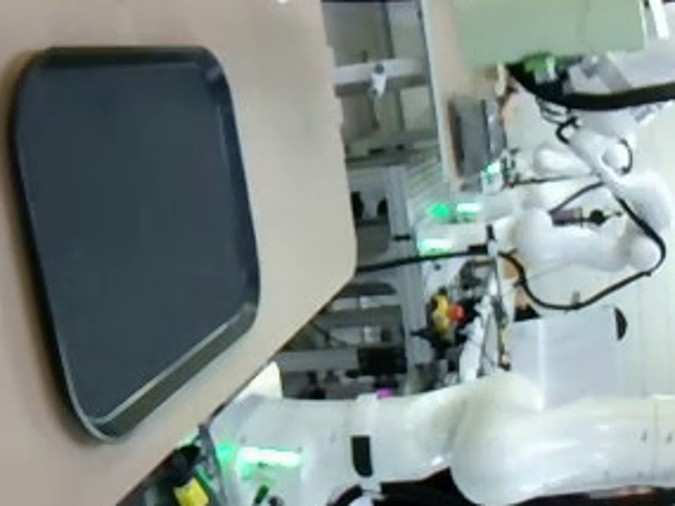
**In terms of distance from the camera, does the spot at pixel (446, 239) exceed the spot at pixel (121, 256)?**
yep

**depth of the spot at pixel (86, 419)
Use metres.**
0.5 meters

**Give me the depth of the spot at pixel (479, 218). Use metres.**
2.8 meters

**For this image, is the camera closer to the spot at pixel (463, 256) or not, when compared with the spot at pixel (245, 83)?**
nope

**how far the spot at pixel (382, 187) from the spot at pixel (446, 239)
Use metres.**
0.3 meters

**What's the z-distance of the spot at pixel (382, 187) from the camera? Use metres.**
2.8 meters

